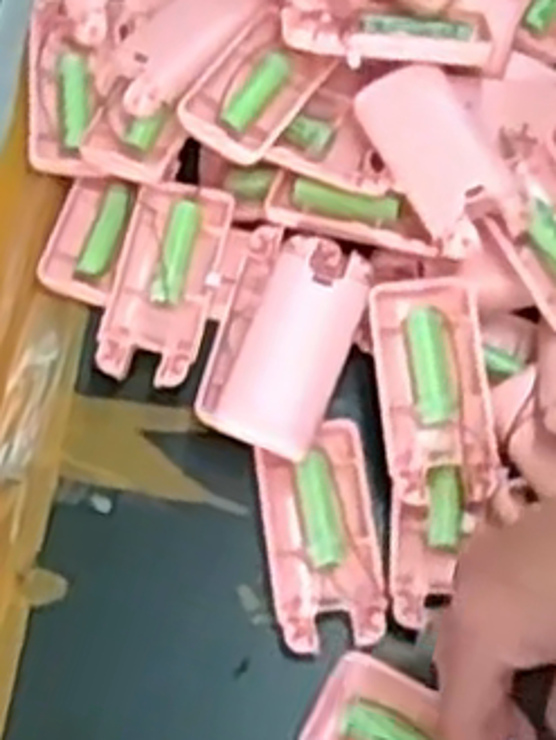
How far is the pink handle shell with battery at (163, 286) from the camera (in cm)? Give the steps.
Edge pixels: (208, 189), (156, 387)
Actual size ≈ 9.3 cm
Size in pixels = √((208 − 156)² + (387 − 189)²) = 205 px
Focal length ≈ 1410 px
Distance from the camera = focal length × actual size ÷ size in pixels = 1410 × 9.3 ÷ 205 = 64.0 cm
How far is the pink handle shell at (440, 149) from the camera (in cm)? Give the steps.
Edge pixels: (372, 80), (473, 245)
Actual size ≈ 8.5 cm
Size in pixels = √((473 − 372)² + (245 − 80)²) = 193 px
Distance from the camera = focal length × actual size ÷ size in pixels = 1410 × 8.5 ÷ 193 = 62.1 cm
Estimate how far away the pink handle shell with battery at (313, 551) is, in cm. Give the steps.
Edge pixels: (327, 420), (361, 648)
Actual size ≈ 9.8 cm
Size in pixels = √((361 − 327)² + (648 − 420)²) = 231 px
Distance from the camera = focal length × actual size ÷ size in pixels = 1410 × 9.8 ÷ 231 = 59.8 cm
